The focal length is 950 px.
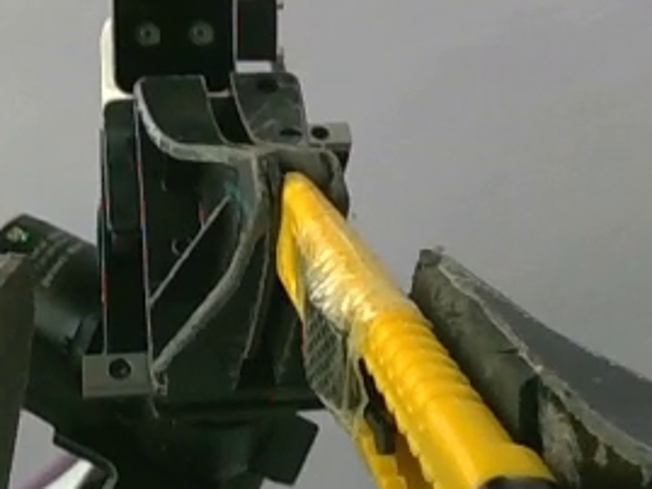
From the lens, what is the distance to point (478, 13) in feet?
2.364

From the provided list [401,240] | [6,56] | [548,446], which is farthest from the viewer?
[401,240]

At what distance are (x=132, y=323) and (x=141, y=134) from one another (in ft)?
0.179

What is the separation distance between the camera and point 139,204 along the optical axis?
26.7 cm

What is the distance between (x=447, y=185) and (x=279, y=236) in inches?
23.11

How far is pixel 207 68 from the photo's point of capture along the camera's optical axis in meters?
0.315

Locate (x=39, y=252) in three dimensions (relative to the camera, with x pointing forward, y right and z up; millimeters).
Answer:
(334, -103, -3)

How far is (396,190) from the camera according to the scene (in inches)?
29.88

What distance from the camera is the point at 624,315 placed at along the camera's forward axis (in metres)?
0.801

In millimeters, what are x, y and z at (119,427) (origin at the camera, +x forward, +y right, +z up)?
(354, -77, -68)

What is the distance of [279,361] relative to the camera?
23.3 cm

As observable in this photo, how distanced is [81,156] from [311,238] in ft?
2.011

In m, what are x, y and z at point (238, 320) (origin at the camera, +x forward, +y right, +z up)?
(0.214, -0.020, -0.017)

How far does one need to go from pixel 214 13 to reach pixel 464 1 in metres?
0.441

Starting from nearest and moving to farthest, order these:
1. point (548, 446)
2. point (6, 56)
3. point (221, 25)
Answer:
point (548, 446)
point (221, 25)
point (6, 56)

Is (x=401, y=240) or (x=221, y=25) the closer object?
(x=221, y=25)

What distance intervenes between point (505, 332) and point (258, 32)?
8.91 inches

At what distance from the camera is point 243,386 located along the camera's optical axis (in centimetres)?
24.0

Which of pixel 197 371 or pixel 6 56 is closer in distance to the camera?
pixel 197 371

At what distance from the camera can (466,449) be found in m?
0.095

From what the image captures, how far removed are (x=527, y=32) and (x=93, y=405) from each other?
1.634ft

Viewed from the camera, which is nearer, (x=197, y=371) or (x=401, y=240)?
(x=197, y=371)

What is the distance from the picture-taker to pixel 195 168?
0.843 feet
